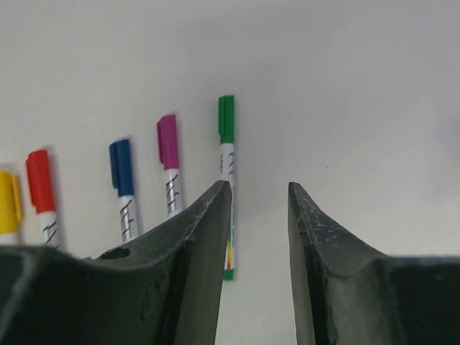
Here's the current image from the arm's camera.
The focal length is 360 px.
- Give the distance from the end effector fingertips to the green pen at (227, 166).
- 13.1 cm
